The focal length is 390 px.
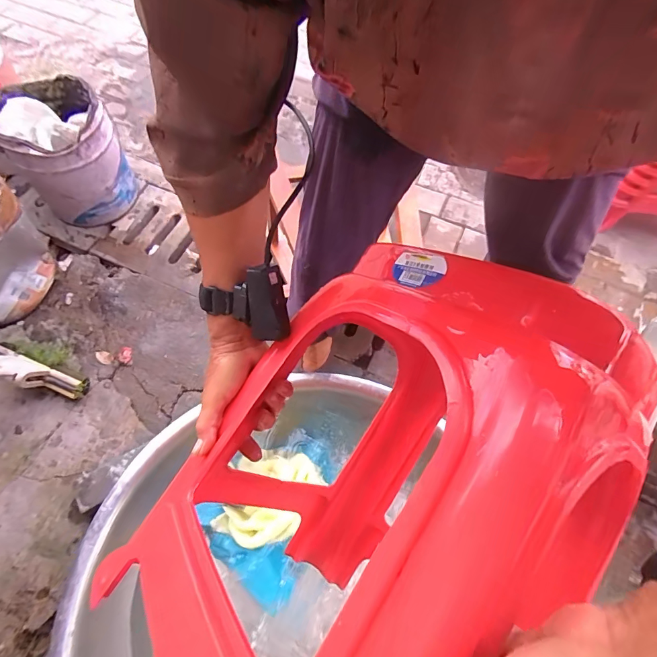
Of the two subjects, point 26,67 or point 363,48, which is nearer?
point 363,48

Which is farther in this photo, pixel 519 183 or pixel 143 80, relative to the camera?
pixel 143 80

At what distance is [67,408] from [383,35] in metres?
1.05

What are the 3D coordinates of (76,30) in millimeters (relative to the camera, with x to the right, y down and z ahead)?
(-1064, -1260, 1645)

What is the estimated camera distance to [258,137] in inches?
12.66

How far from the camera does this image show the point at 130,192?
1.23 m

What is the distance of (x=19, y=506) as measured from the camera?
0.81 meters

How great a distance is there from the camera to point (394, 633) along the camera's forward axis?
0.672 feet

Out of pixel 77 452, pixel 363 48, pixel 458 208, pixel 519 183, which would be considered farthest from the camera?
pixel 458 208

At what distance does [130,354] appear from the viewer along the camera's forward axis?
103.4cm

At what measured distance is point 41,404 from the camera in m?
0.94

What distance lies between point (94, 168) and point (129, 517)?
913mm

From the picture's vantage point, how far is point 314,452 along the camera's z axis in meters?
0.81

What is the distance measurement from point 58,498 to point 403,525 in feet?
3.01

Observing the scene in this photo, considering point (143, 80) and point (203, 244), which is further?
point (143, 80)

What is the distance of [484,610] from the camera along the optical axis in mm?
199

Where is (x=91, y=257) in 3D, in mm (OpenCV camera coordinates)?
(-722, -215, 1174)

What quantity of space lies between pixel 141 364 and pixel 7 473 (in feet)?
1.17

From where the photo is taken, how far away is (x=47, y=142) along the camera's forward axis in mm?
1017

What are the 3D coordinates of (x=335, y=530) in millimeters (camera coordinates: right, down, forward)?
(11, 304, 578)

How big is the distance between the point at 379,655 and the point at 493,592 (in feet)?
0.23

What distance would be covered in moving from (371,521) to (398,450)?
11.5 centimetres

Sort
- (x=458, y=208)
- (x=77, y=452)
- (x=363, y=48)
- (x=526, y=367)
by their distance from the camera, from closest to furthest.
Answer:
(x=363, y=48) < (x=526, y=367) < (x=77, y=452) < (x=458, y=208)
